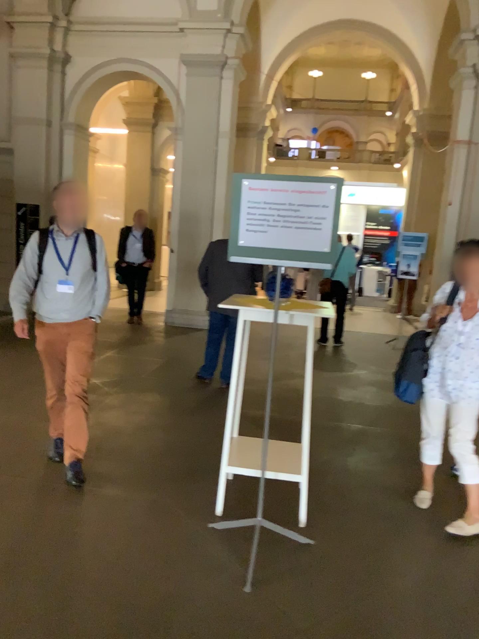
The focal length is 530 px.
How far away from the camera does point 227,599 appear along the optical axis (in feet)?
7.36

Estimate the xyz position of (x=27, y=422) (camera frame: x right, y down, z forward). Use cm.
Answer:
(-162, 79, 402)

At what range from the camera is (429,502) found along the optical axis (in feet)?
10.3

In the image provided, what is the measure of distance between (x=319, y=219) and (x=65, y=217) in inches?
65.8

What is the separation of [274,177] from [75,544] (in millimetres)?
1974

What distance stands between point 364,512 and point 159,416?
1942 millimetres

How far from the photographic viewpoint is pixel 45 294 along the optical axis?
3.26 m

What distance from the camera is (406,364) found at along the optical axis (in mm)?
3074

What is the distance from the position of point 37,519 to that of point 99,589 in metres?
0.68

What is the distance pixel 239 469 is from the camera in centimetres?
284

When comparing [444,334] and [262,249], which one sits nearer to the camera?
[262,249]

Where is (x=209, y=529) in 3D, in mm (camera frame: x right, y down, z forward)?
(-161, 1098, 2746)

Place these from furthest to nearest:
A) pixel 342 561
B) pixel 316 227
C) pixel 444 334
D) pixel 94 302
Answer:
pixel 94 302 > pixel 444 334 > pixel 342 561 > pixel 316 227

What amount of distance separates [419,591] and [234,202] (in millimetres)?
1950

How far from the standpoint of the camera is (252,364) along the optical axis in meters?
2.55

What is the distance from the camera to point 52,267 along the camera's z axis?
10.6ft

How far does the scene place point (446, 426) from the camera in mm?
3197

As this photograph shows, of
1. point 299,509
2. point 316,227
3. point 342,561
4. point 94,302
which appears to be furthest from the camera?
point 94,302

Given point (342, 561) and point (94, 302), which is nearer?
point (342, 561)

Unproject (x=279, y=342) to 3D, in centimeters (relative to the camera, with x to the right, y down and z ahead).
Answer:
(18, 12, 250)

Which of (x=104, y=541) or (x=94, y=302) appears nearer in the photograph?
(x=104, y=541)

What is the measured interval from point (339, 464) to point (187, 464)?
1.06m

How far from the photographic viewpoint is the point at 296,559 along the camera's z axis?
2.56 meters
